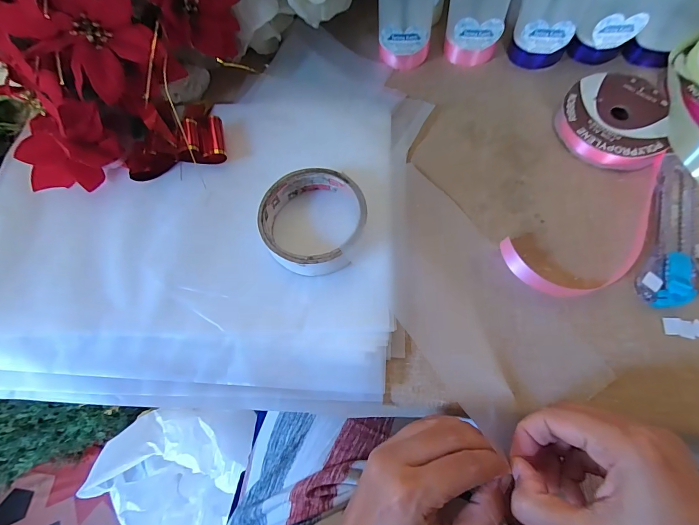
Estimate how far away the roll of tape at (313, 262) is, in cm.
28.3
